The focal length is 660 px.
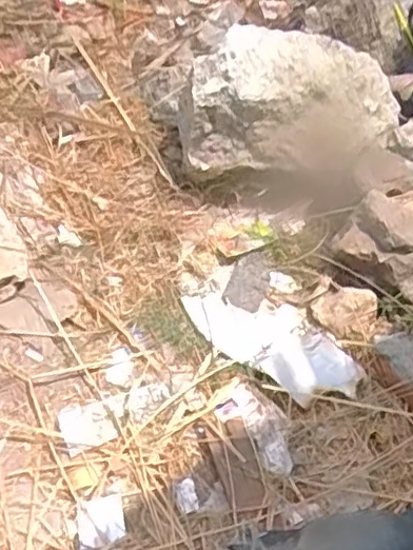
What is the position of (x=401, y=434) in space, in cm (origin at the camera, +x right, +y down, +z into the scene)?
(26.7, 21.9, 86.5)

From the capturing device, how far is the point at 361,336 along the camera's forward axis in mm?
953

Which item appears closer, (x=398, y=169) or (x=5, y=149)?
(x=398, y=169)

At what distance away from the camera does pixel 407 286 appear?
92.5 cm

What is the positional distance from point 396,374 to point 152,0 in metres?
0.986

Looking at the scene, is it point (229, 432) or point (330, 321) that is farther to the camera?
point (330, 321)

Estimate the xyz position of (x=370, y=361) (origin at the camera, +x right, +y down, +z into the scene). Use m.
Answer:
(0.234, 0.125, 0.915)

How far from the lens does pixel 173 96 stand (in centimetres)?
119.2

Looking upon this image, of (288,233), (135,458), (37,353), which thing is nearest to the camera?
(135,458)

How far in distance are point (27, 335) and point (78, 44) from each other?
2.093 feet

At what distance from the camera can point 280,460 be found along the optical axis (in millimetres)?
840

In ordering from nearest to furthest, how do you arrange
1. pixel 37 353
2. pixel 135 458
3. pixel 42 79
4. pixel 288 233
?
pixel 135 458, pixel 37 353, pixel 288 233, pixel 42 79

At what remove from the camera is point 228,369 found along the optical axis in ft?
2.976

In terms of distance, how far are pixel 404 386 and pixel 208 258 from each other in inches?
14.53

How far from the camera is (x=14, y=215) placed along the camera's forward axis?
1081mm

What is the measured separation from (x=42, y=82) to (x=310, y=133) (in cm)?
52.7

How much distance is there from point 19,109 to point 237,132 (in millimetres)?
422

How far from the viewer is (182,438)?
0.870 metres

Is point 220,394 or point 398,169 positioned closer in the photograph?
point 220,394

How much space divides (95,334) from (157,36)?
67.7 cm

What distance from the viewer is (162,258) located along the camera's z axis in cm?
105.5

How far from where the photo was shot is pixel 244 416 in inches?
34.86

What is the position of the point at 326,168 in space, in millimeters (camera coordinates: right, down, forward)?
(195, -168, 1077)
